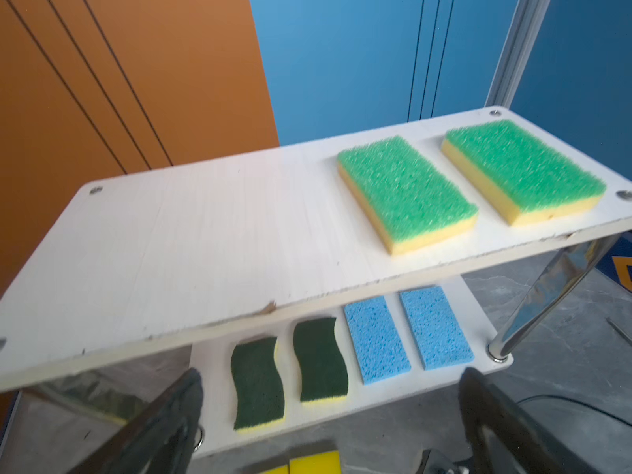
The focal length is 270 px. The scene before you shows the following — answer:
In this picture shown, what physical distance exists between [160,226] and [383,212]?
0.192m

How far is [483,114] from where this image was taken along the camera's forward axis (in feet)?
1.032

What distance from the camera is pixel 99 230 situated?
0.813 feet

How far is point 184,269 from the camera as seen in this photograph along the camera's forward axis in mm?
205

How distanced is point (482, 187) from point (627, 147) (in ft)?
1.783

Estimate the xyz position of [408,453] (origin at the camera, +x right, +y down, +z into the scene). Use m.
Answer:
(0.137, 0.298, 0.388)

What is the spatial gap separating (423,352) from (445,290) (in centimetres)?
13.2

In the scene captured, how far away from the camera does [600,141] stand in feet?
1.675

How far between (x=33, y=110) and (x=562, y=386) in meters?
0.889

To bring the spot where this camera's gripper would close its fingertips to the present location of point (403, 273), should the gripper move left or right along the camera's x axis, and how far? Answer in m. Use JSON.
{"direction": "right", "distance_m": 0.055}

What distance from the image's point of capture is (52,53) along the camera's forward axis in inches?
14.34

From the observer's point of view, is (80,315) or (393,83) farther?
(393,83)

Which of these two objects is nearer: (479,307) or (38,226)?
(479,307)

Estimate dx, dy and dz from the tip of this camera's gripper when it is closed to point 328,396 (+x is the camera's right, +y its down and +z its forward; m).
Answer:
(0.013, 0.159, 0.279)

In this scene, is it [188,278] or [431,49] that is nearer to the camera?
[188,278]

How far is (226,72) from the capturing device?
0.444 metres

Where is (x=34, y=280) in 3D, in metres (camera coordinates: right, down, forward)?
(-0.213, 0.031, 0.216)

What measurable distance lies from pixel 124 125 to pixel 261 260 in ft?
1.327

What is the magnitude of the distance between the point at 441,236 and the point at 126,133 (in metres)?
0.501

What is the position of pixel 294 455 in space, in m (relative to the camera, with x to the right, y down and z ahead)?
(-0.031, 0.308, 0.407)

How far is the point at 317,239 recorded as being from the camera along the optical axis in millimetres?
209

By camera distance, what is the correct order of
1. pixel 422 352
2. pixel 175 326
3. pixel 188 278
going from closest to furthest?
1. pixel 175 326
2. pixel 188 278
3. pixel 422 352

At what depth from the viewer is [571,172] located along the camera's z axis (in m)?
0.194

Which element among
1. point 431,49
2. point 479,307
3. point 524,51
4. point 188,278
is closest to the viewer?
point 188,278

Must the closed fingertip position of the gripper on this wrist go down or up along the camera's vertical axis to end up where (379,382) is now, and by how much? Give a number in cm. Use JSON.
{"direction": "down", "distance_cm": 15.4}

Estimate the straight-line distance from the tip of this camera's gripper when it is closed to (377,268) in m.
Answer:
0.102

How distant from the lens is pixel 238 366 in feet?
1.363
